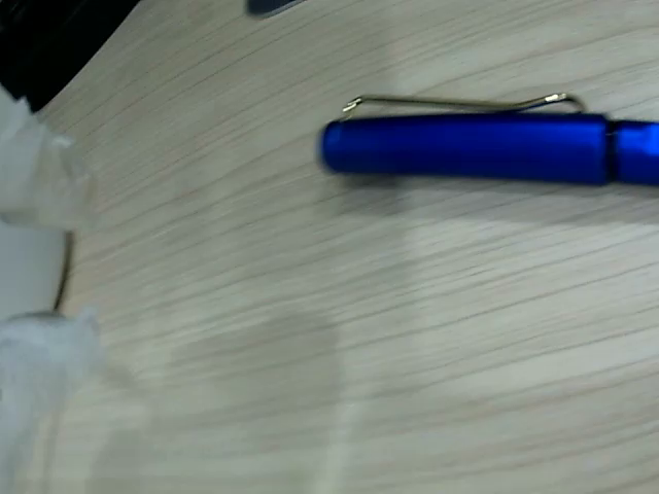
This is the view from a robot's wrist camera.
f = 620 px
> What is the Euclidean distance between the blue pen near (485, 147) and the point at (70, 259)? Report lengths in cm. Just the number.
15.1
> How far into the scene is the point at (238, 277), counting from the camera? Report lengths in cm. Just the number.
14.6
> Guess how far the blue pen near (485, 147) is from the lens. Report lengths in cm. Just the number.
11.9
> Of the point at (70, 259) and the point at (617, 113), which sits deeper in the scene?
point at (70, 259)
